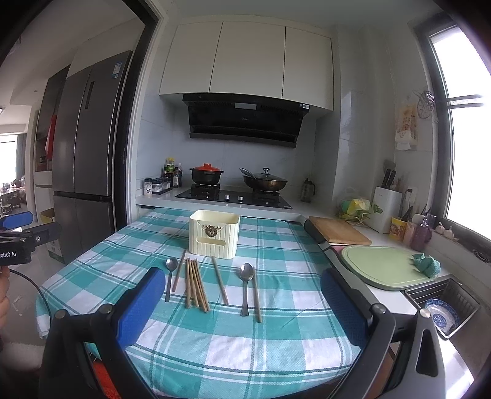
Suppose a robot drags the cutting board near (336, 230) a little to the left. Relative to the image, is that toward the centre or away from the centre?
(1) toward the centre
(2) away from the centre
1
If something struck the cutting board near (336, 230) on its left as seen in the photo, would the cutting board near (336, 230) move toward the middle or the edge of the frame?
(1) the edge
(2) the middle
1
